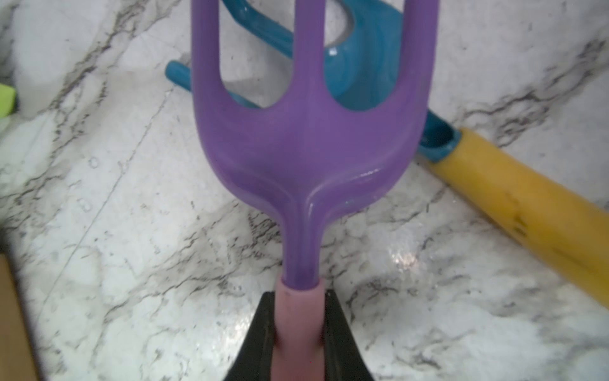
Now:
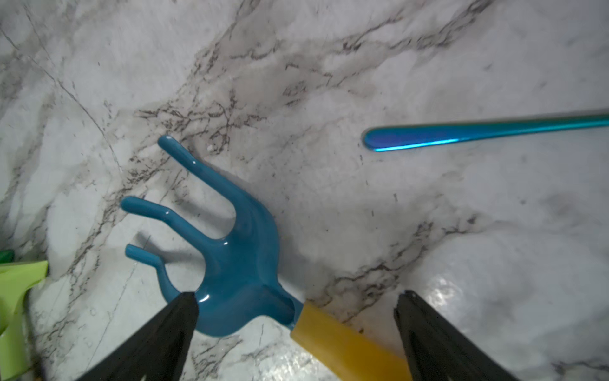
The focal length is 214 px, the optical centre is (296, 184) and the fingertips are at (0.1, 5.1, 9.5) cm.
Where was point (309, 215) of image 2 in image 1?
[443, 27]
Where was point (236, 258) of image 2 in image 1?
[353, 73]
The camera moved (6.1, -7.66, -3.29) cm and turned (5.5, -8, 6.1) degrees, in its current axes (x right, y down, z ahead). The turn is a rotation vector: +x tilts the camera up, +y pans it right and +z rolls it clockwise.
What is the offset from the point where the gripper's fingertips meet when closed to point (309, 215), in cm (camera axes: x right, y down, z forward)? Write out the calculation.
Match in image 1: (443, 27)
Lens distortion: small
With the camera's turn undone = (443, 27) rotated by (-5.5, 8, -6.1) degrees = (461, 26)
Parallax in y = 26 − 215 = -189 px
Pixels from centre = 26 − 184 = -158 px
Depth = (focal length × move down − pixels from centre × move ahead) ÷ parallax = (214 × (-7.66) − (-158) × (-3.29)) ÷ (-189) = (-1639.24 − 519.82) ÷ (-189) = -2159.06 ÷ (-189) = 11.4 cm
Right of the camera ≈ 0.7 cm
Down from the camera ≈ 1.5 cm
From the fingertips = (right, down, depth) − fingertips = (0.7, 1.5, 11.4) − (0.1, 5.1, 9.5) = (0.6, -3.6, 1.9) cm
Would closing now pinch that exact spot? no
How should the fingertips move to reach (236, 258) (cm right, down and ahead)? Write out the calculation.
Match in image 1: (353, 73)
Lens distortion: small
With the camera's turn undone = (353, 73) rotated by (-5.5, 8, -6.1) degrees = (372, 87)
Parallax in y = 87 − 258 = -171 px
Pixels from centre = 87 − 184 = -97 px
Depth = (focal length × move down − pixels from centre × move ahead) ÷ parallax = (214 × (-7.66) − (-97) × (-3.29)) ÷ (-171) = (-1639.24 − 319.13) ÷ (-171) = -1958.37 ÷ (-171) = 11.5 cm
Right of the camera ≈ -3.2 cm
Down from the camera ≈ 3.7 cm
From the fingertips = (right, down, depth) − fingertips = (-3.2, 3.7, 11.5) − (0.1, 5.1, 9.5) = (-3.3, -1.4, 2.0) cm
Would closing now pinch that exact spot? no
